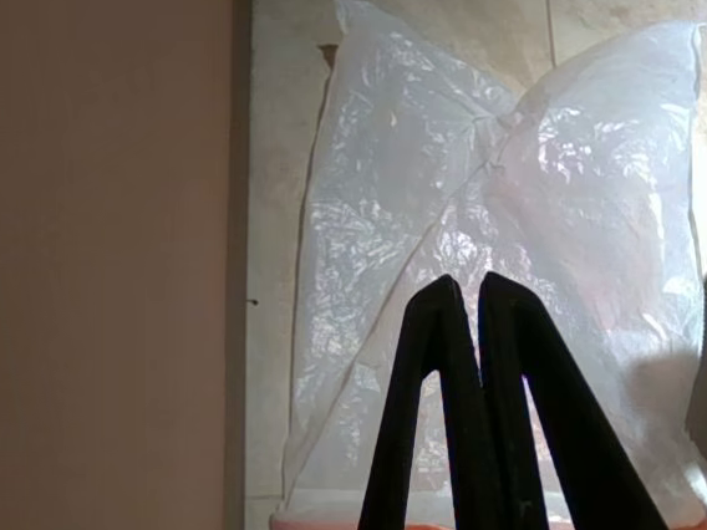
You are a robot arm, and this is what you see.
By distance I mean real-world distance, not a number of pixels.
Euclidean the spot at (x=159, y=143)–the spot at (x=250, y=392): 26.9 centimeters
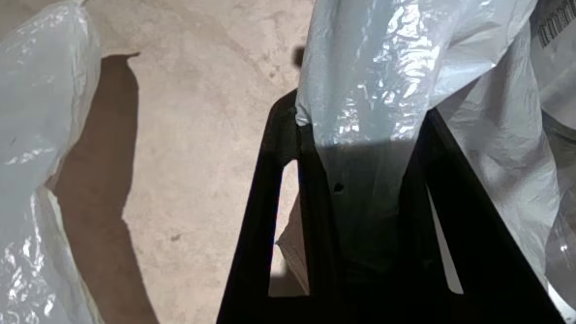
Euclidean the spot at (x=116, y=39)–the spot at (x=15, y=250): 21.2 centimeters
